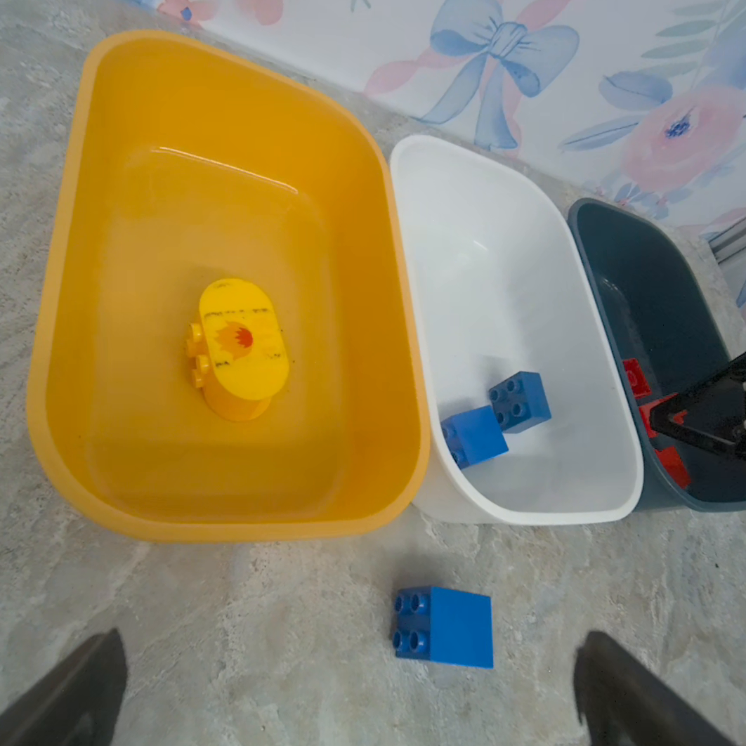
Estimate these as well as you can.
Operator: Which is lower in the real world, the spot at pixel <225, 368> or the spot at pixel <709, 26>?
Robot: The spot at pixel <225, 368> is lower.
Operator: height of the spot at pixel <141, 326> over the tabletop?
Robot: Its height is 0.0 inches.
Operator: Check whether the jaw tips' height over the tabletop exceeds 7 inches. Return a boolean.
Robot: false
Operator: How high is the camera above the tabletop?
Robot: The camera is at 9.5 inches.
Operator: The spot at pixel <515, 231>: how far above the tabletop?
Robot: Its height is 1.4 inches.
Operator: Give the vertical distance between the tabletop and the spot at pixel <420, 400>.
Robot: It's 2.6 inches up.
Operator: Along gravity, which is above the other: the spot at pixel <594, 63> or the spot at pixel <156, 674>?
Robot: The spot at pixel <594, 63> is higher.
